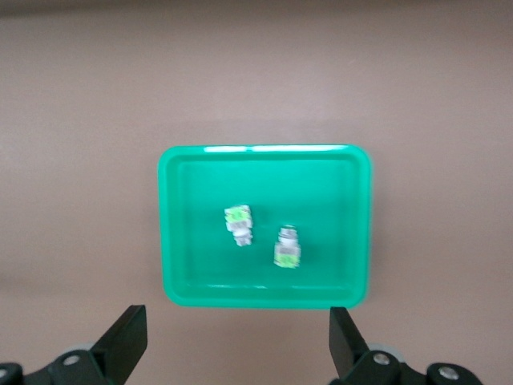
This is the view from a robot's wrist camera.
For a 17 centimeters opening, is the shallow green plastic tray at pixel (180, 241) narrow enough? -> No.
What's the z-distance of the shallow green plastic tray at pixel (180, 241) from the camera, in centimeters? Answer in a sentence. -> Looking through the camera, the shallow green plastic tray at pixel (180, 241) is about 52.2 centimeters away.
